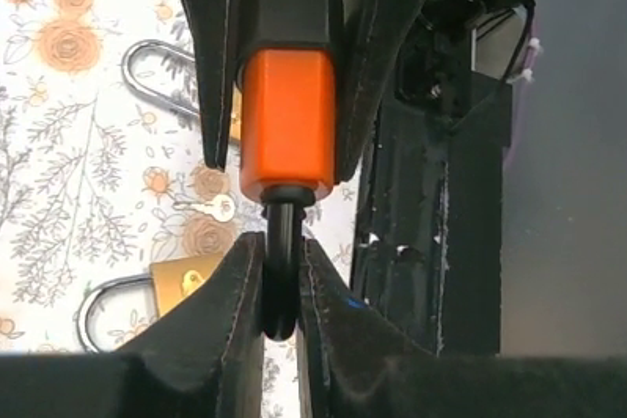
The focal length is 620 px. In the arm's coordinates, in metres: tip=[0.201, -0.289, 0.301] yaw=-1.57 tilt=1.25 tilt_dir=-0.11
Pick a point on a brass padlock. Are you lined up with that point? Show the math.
Brass padlock: pixel (175, 278)
Spot straight below the gripper: (280, 249)
Offset right in the picture ≈ 0.012 m (measured parallel to the ground, though from here the point appears left of the landing spot)
Offset up in the picture ≈ 0.041 m (measured parallel to the ground, though from here the point appears below the landing spot)
Picture right, in the arm's axes = (cos(yaw), sin(yaw)) = (cos(-1.57), sin(-1.57)) = (0.001, -1.000)
Picture up, in the arm's axes = (-sin(yaw), cos(yaw)) = (1.000, 0.001)
Move = offset right × picture right + offset up × picture up = 0.012 × (0.001, -1.000) + 0.041 × (1.000, 0.001) = (0.041, -0.012) m
Target = tip + move = (0.201, -0.289) + (0.041, -0.012) = (0.242, -0.301) m
Distance to move = √(0.041² + (-0.012)²) = 0.043 m
Lined up (within 0.02 m)? 0.043 ≥ 0.02, so no
